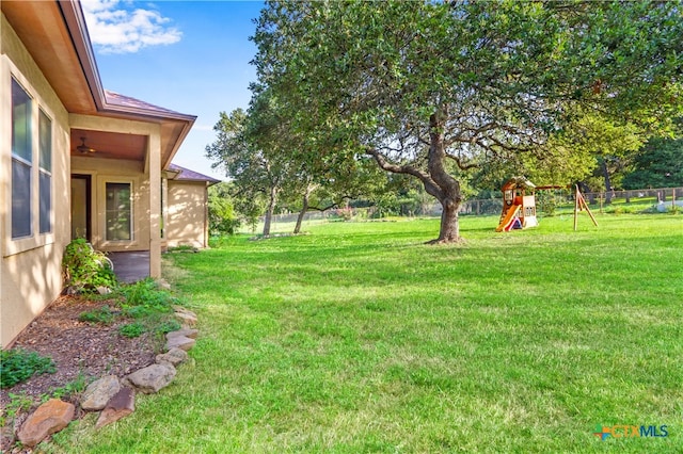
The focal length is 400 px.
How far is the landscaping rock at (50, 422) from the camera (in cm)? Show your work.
Endpoints: (17, 439), (74, 405)
Actual size: about 38.5 cm
Apparent size = sqrt((74 - 17)^2 + (439 - 405)^2) = 66 px
Depth = focal length * actual size / apparent size = 400 * 38.5 / 66 = 233.3 cm
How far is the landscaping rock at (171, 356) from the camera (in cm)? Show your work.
Endpoints: (158, 363), (185, 351)
Actual size: about 24.5 cm
Apparent size = sqrt((185 - 158)^2 + (363 - 351)^2) = 30 px
Depth = focal length * actual size / apparent size = 400 * 24.5 / 30 = 326.7 cm
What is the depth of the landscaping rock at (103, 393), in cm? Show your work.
Endpoints: (115, 375), (84, 410)
Actual size: about 30.7 cm
Apparent size = sqrt((115 - 84)^2 + (410 - 375)^2) = 47 px
Depth = focal length * actual size / apparent size = 400 * 30.7 / 47 = 261.3 cm
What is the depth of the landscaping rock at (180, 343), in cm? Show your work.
Endpoints: (166, 342), (195, 344)
Actual size: about 26.1 cm
Apparent size = sqrt((195 - 166)^2 + (344 - 342)^2) = 29 px
Depth = focal length * actual size / apparent size = 400 * 26.1 / 29 = 360.0 cm
